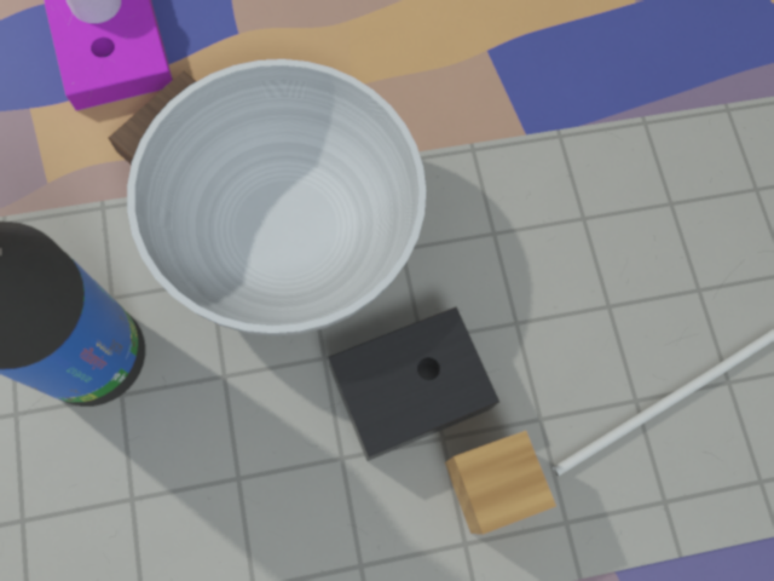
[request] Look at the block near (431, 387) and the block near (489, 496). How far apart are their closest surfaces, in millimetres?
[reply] 14 millimetres
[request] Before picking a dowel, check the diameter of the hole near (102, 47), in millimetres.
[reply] 12 millimetres
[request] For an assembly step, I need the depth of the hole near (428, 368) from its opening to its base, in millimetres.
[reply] 14 millimetres
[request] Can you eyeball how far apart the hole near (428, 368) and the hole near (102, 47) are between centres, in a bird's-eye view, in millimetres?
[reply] 232 millimetres
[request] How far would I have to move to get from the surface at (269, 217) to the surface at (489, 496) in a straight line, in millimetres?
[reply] 169 millimetres
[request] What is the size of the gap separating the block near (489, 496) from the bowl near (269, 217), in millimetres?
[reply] 73 millimetres
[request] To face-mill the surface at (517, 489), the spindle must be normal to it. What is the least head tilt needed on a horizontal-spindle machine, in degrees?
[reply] 90°
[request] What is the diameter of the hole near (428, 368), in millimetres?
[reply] 10 millimetres
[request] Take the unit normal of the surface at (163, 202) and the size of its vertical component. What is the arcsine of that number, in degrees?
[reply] 30°
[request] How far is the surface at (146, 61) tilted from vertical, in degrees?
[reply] 90°
